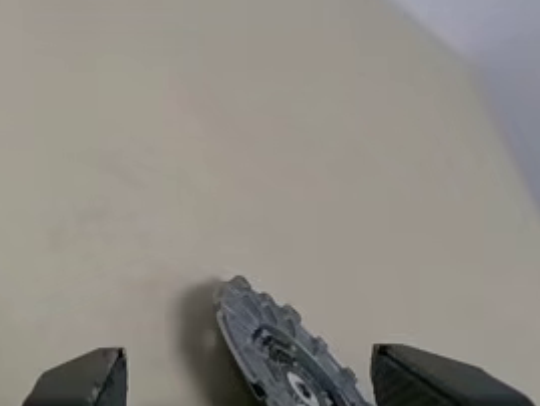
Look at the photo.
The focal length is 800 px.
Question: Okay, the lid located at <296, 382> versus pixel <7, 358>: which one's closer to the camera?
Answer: pixel <7, 358>

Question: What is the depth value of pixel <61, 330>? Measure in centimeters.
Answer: 21.0 cm

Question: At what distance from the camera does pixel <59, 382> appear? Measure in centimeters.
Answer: 8.2 cm

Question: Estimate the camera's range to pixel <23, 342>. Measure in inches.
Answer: 7.7 in

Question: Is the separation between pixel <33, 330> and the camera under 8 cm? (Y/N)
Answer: N

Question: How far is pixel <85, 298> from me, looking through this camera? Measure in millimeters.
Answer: 226 mm

